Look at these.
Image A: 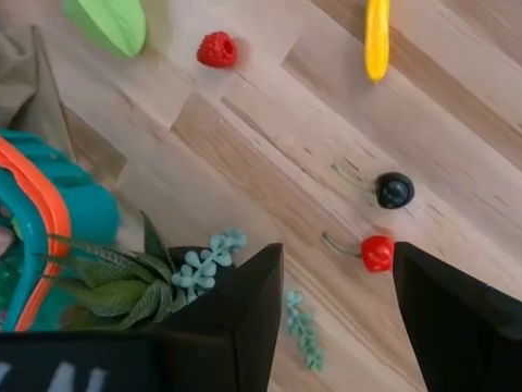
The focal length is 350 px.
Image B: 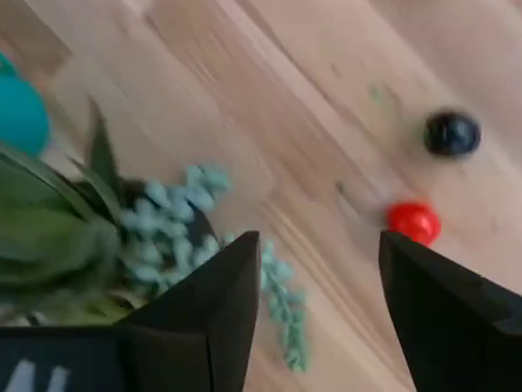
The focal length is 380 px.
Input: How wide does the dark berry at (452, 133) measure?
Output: around 2.4 cm
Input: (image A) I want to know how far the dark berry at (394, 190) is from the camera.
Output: around 21.8 cm
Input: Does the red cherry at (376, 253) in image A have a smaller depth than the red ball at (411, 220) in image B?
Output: no
